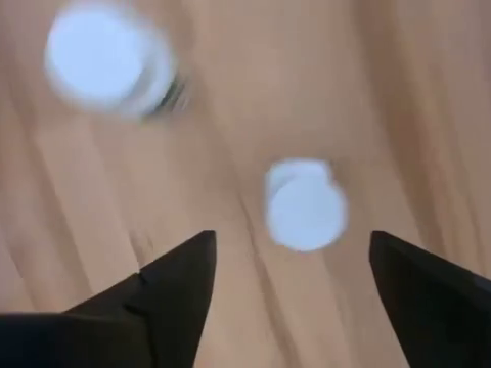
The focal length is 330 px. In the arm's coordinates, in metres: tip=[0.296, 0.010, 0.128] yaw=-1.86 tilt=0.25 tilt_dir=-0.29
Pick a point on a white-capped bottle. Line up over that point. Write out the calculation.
White-capped bottle: pixel (305, 204)
Where the gripper would land: (286, 211)
Offset right in the image ≈ 0.009 m
Offset up in the image ≈ 0.004 m
Image right, in the arm's axes = (cos(yaw), sin(yaw)) = (cos(-1.86), sin(-1.86)) = (-0.285, -0.958)
Image up, in the arm's axes = (-sin(yaw), cos(yaw)) = (0.958, -0.285)
Move = offset right × image right + offset up × image up = 0.009 × (-0.285, -0.958) + 0.004 × (0.958, -0.285) = (0.001, -0.010) m
Goal = tip + move = (0.296, 0.010) + (0.001, -0.010) = (0.297, 0.000) m
Distance to move = √(0.001² + (-0.010)²) = 0.010 m
Lined up to begin with (within 0.02 m)? 0.010 < 0.02, so yes
